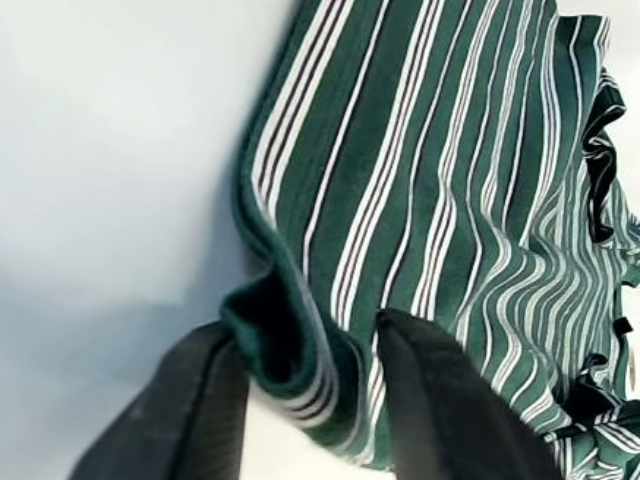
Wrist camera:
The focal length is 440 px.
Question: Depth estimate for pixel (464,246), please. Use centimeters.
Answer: Measured from the camera, pixel (464,246) is 17.4 centimeters away.

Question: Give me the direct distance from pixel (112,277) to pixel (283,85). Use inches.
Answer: A string stretched from pixel (112,277) to pixel (283,85) would measure 2.5 inches.

